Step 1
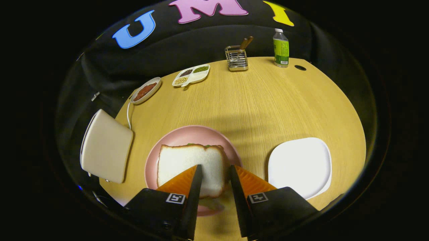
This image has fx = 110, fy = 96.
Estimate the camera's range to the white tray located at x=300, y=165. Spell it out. fifteen centimetres
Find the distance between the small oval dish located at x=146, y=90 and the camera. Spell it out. forty-six centimetres
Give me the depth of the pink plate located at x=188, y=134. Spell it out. twenty-three centimetres
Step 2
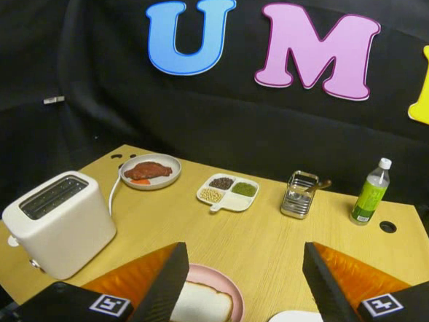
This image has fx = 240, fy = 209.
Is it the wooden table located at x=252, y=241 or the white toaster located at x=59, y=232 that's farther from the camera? the wooden table
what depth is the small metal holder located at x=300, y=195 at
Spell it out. fifty-eight centimetres
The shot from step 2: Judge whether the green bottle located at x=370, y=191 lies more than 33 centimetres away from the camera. yes
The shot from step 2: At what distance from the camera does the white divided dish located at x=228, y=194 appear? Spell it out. sixty-seven centimetres
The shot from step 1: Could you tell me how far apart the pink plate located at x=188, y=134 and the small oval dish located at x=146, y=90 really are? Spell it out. forty-four centimetres
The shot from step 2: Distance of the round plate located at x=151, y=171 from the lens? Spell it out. seventy-seven centimetres
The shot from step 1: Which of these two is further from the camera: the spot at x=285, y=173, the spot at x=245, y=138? the spot at x=245, y=138
